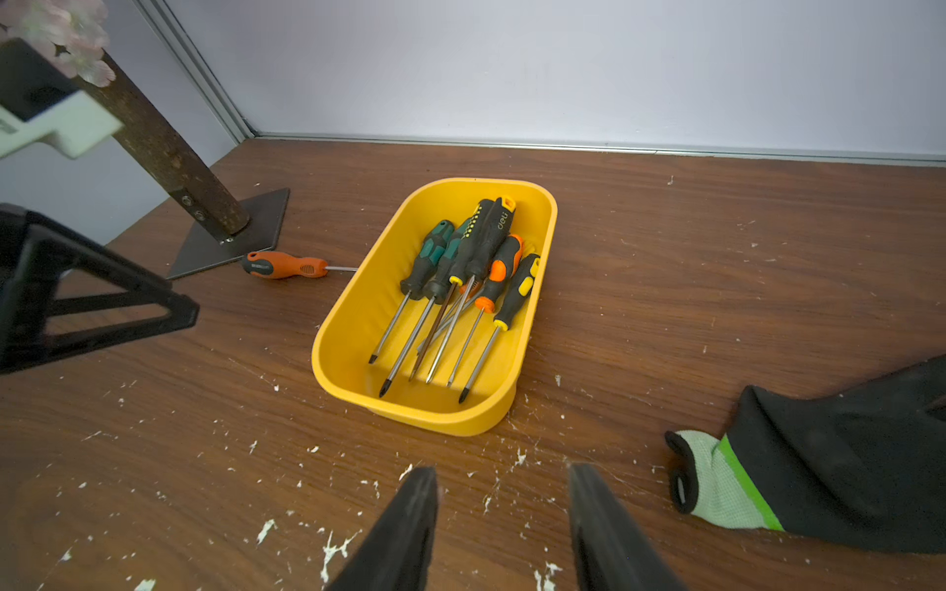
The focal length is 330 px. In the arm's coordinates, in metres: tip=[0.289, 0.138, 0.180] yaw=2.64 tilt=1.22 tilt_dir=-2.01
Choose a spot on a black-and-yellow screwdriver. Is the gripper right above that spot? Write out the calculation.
Black-and-yellow screwdriver: pixel (510, 312)
Going straight down, the gripper lands at: (536, 567)
Offset right in the picture ~ -0.007 m
Offset up in the picture ~ 0.182 m
Picture right, in the arm's axes = (cos(yaw), sin(yaw)) = (cos(2.64), sin(2.64)) = (-0.877, 0.481)
Picture up, in the arm's axes = (-sin(yaw), cos(yaw)) = (-0.481, -0.877)
Move = offset right * picture right + offset up * picture up = -0.007 * (-0.877, 0.481) + 0.182 * (-0.481, -0.877) = (-0.081, -0.163) m
New position = tip + move = (0.289, 0.138) + (-0.081, -0.163) = (0.208, -0.025) m
Distance to move = sqrt((-0.081)**2 + (-0.163)**2) = 0.182 m
Lined up (within 0.02 m)? 0.182 >= 0.02, so no
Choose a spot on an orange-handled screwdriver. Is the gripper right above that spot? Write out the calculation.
Orange-handled screwdriver: pixel (271, 265)
Going straight down, the gripper lands at: (536, 567)
Offset right in the picture ~ -0.295 m
Offset up in the picture ~ 0.270 m
Picture right, in the arm's axes = (cos(yaw), sin(yaw)) = (cos(2.64), sin(2.64)) = (-0.877, 0.481)
Picture up, in the arm's axes = (-sin(yaw), cos(yaw)) = (-0.481, -0.877)
Move = offset right * picture right + offset up * picture up = -0.295 * (-0.877, 0.481) + 0.270 * (-0.481, -0.877) = (0.129, -0.379) m
New position = tip + move = (0.289, 0.138) + (0.129, -0.379) = (0.418, -0.241) m
Distance to move = sqrt(0.129**2 + (-0.379)**2) = 0.400 m
Lined up (within 0.02 m)? 0.400 >= 0.02, so no
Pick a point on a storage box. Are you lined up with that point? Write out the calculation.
Storage box: pixel (412, 222)
Going straight down, the gripper lands at: (536, 567)
Offset right in the picture ~ -0.112 m
Offset up in the picture ~ 0.285 m
Picture right, in the arm's axes = (cos(yaw), sin(yaw)) = (cos(2.64), sin(2.64)) = (-0.877, 0.481)
Picture up, in the arm's axes = (-sin(yaw), cos(yaw)) = (-0.481, -0.877)
Move = offset right * picture right + offset up * picture up = -0.112 * (-0.877, 0.481) + 0.285 * (-0.481, -0.877) = (-0.039, -0.304) m
New position = tip + move = (0.289, 0.138) + (-0.039, -0.304) = (0.250, -0.166) m
Distance to move = sqrt((-0.039)**2 + (-0.304)**2) = 0.306 m
Lined up (within 0.02 m)? 0.306 >= 0.02, so no
